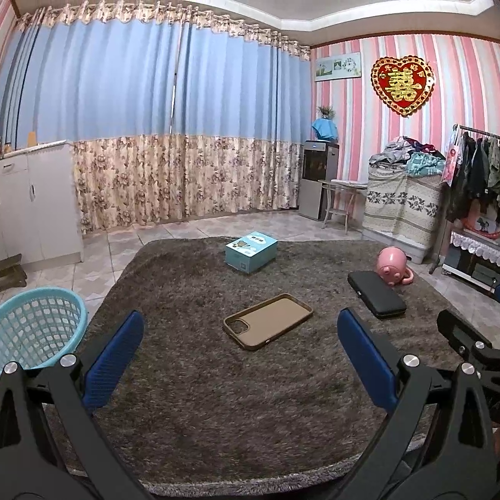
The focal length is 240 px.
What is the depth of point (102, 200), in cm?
205.1
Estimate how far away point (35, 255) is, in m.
1.32
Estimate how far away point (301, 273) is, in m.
0.52
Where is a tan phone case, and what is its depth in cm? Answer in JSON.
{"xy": [268, 320], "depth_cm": 37.4}
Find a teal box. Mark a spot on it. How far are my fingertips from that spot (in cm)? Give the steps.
Where the fingertips would meet: at (237, 307), depth ≈ 13.1 cm
Teal box: at (251, 252), depth ≈ 51.0 cm
Forward = object depth - fingertip depth = 51.0 - 13.1 = 37.9 cm
Right of the fingertips ≈ 3.0 cm
Down from the fingertips ≈ -2.0 cm
Distance = √(forward² + right² + down²) = √(37.9² + 3.0² + (-2.0)²) = 38.1 cm
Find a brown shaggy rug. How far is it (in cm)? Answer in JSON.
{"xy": [200, 385], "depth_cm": 25.1}
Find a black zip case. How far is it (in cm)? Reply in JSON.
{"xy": [376, 293], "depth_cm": 41.7}
